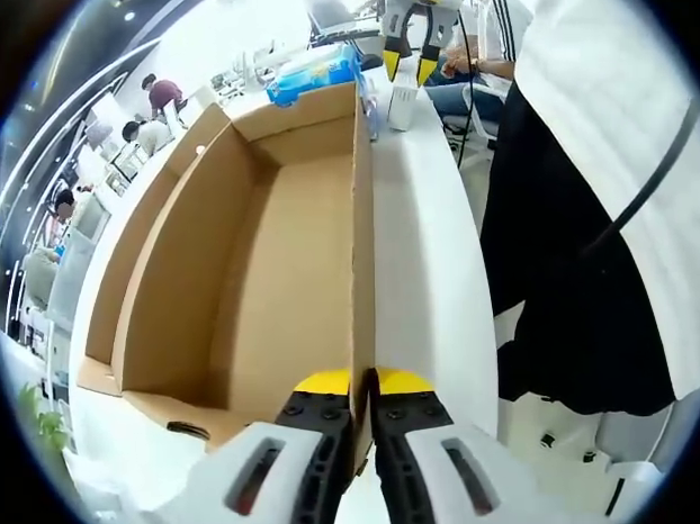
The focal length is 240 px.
- far object the cardboard box at (258,251) vs point (458,378): the cardboard box at (258,251)
- distance between point (374,125) and the cardboard box at (258,251): 0.218 meters
- point (431,214) range from camera: 0.199 meters
- point (501,424) observed depth: 0.614 meters
